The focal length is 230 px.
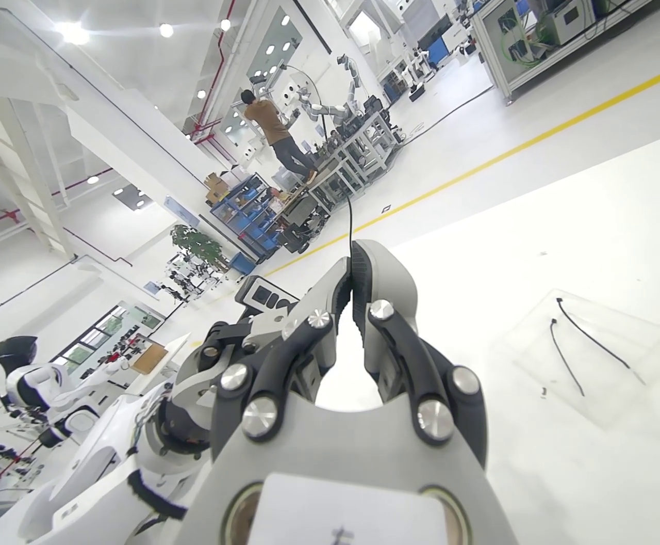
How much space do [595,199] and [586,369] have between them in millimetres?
277

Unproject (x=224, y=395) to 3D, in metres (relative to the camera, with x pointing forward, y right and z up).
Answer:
(0.063, -0.034, -0.038)

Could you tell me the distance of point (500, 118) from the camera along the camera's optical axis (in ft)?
7.943

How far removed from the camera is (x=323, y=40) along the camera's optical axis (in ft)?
16.164

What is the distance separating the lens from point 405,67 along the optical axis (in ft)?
17.274

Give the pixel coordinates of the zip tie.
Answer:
(350, 222)

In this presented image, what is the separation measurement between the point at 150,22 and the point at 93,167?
315.4 centimetres

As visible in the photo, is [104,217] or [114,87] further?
[104,217]

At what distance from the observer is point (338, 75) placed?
14.067 ft

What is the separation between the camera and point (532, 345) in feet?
0.920

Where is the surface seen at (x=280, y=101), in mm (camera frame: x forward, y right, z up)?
(4008, -1216, 2681)

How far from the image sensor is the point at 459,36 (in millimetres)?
4648

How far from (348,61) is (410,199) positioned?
297.2 centimetres

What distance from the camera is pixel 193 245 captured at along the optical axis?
473.6cm

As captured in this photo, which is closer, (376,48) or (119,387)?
(119,387)

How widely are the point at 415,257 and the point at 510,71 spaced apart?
301.1cm

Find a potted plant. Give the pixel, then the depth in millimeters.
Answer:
[197, 243], 4687 millimeters

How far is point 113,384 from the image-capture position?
2.255m

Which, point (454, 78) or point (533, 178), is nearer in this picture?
point (533, 178)
